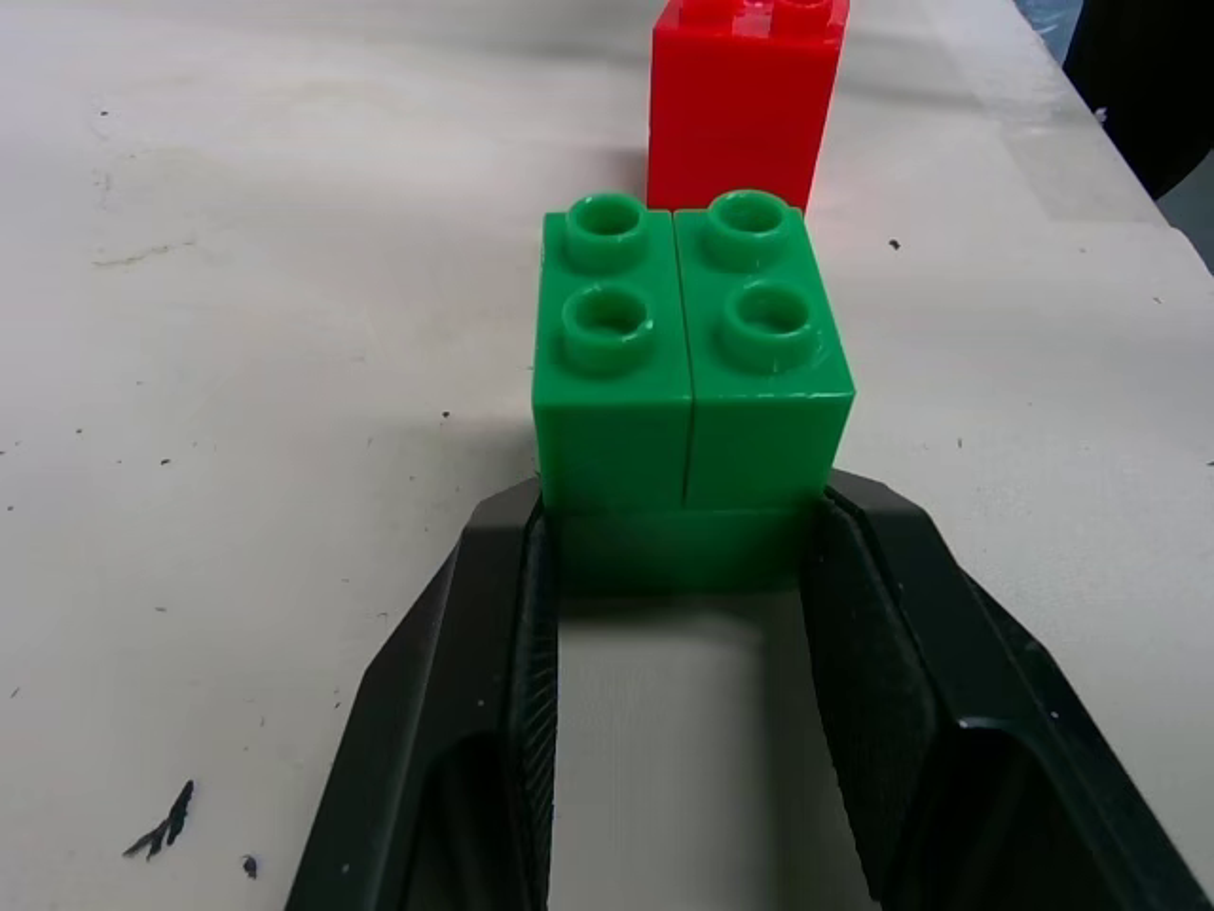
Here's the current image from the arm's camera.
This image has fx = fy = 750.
What is the length of the green cube located at (772, 388) at its widest or tallest, whichever is longer?
A: 4.1 centimetres
B: 5.9 centimetres
Answer: A: 4.1 centimetres
Determine whether the green cube located at (772, 388) is narrower than 3 centimetres.
A: No
B: Yes
Answer: B: Yes
distance from camera to the green cube located at (772, 388)?
A: 3.7 centimetres
B: 7.7 centimetres
Answer: B: 7.7 centimetres
